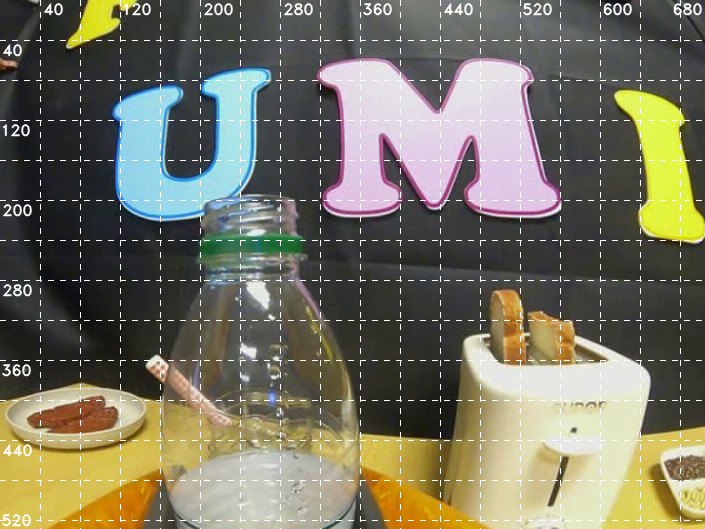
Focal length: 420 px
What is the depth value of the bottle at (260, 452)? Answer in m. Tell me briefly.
Depth: 0.091m.
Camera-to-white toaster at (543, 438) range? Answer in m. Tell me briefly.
Roughly 0.197m.
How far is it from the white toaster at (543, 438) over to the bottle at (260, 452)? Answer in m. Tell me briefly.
It's about 0.178m.
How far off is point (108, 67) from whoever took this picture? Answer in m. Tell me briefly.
Maybe 0.716m.
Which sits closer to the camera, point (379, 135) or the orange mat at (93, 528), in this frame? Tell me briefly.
Looks like the orange mat at (93, 528).
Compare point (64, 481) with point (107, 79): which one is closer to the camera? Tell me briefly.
Point (64, 481) is closest.
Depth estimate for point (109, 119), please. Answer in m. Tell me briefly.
Point (109, 119) sits about 0.696m away.
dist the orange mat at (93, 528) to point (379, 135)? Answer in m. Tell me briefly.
They're about 0.592m apart.
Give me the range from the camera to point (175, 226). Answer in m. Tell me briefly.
Around 0.637m.
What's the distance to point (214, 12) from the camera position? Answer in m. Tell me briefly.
It's about 0.667m away.
